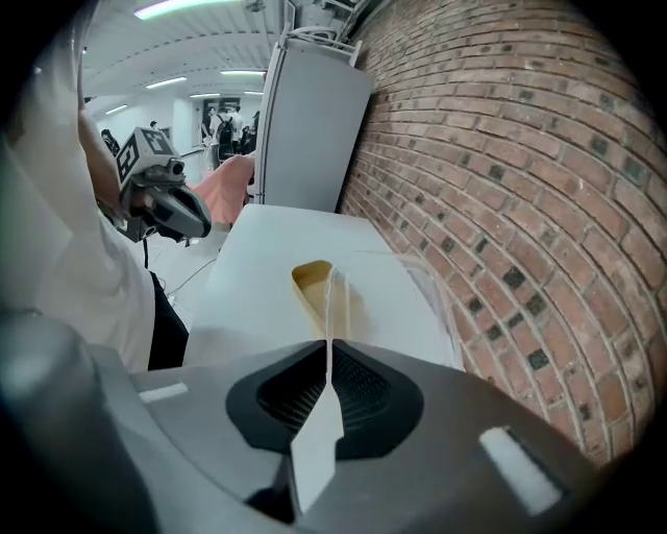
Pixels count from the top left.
<question>What distance separates the spot at <277, 158> from the camera?
[A] 29.9 inches [B] 19.9 inches [C] 44.7 inches [D] 66.9 inches</question>
<answer>[A] 29.9 inches</answer>
<question>How far off is the spot at <274, 126> from whoever took this picture?
[A] 25.1 inches [B] 49.6 inches</question>
<answer>[A] 25.1 inches</answer>
<question>Determine the distance from the spot at <211, 192> to the spot at <394, 191>.
[A] 186.8 inches [B] 120.3 inches [C] 49.9 inches [D] 77.5 inches</question>
<answer>[C] 49.9 inches</answer>
<question>Give the 3D distance separating the spot at <274, 126> and the spot at <243, 186>.
[A] 25.4 inches [B] 11.7 inches</question>
<answer>[A] 25.4 inches</answer>
<question>Camera-to-spot at <211, 192> range?
[A] 12.1 inches [B] 21.4 inches [C] 67.1 inches [D] 37.9 inches</question>
<answer>[D] 37.9 inches</answer>
<question>What's the depth to the spot at <394, 191>?
[A] 24.2 inches [B] 42.0 inches [C] 126.8 inches [D] 73.0 inches</question>
<answer>[A] 24.2 inches</answer>
<question>If you measured straight from the spot at <277, 158> to the spot at <230, 212> with a ruler, what would you get?
[A] 28.1 inches [B] 50.7 inches</question>
<answer>[A] 28.1 inches</answer>
